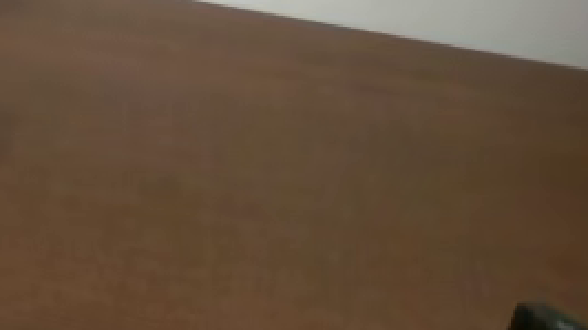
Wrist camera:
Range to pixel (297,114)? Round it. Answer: Looks like 50 cm.
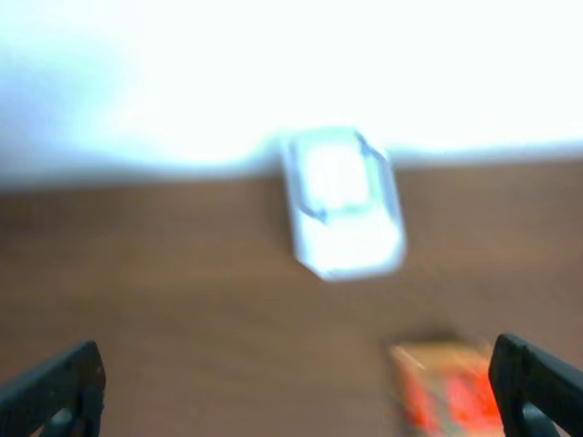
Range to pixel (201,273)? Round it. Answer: Looks like 44 cm.
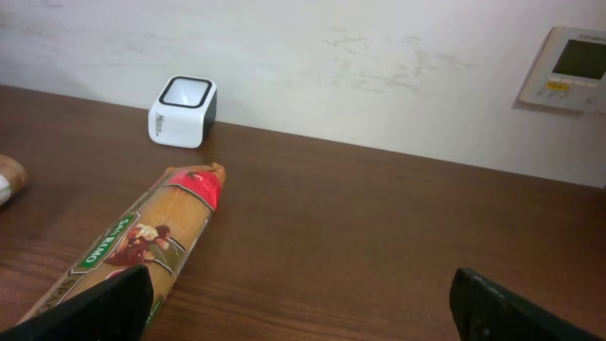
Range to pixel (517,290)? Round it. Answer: Looks like 34 cm.
